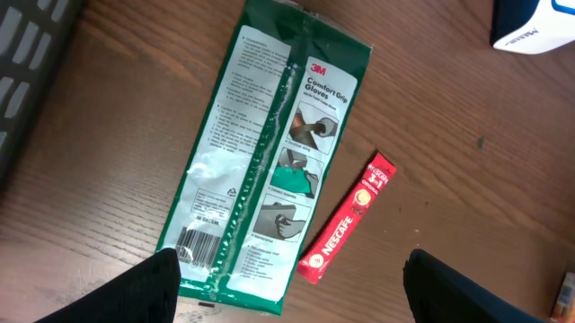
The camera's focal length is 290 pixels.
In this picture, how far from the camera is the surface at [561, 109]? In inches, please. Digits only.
16.1
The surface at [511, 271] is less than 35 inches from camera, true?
Yes.
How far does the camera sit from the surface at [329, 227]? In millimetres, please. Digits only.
311
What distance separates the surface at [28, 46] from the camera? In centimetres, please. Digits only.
17.8
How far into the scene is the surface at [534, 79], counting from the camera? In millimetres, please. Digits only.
391
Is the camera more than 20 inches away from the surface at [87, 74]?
No.
